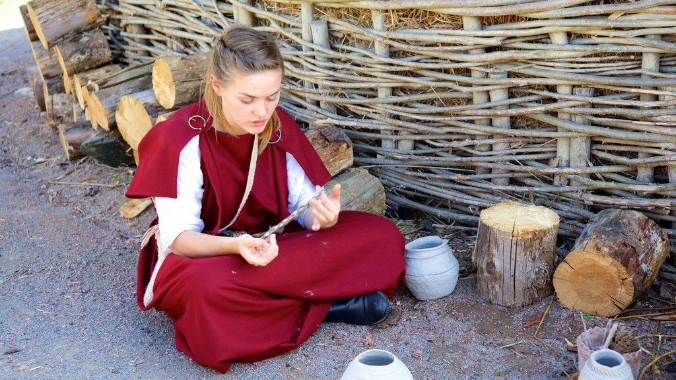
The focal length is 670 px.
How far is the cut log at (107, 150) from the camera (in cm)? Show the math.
Edges: (80, 149), (131, 149)
Actual span: about 34.9 cm
Span in pixels = 131 - 80 = 51 px
Depth = focal length * actual span / span in pixels = 670 * 34.9 / 51 = 458.5 cm
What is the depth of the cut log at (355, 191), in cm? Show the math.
Edges: (325, 187), (384, 187)
Actual span: about 31.6 cm
Span in pixels = 384 - 325 = 59 px
Depth = focal length * actual span / span in pixels = 670 * 31.6 / 59 = 358.8 cm
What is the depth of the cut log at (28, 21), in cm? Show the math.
Edges: (21, 5), (34, 41)
Actual span: about 30.2 cm
Span in pixels = sqrt((34 - 21)^2 + (41 - 5)^2) = 38 px
Depth = focal length * actual span / span in pixels = 670 * 30.2 / 38 = 532.5 cm
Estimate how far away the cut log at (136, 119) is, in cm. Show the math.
Edges: (152, 89), (119, 133)
Actual span: about 32.3 cm
Span in pixels = sqrt((152 - 119)^2 + (133 - 89)^2) = 55 px
Depth = focal length * actual span / span in pixels = 670 * 32.3 / 55 = 393.5 cm
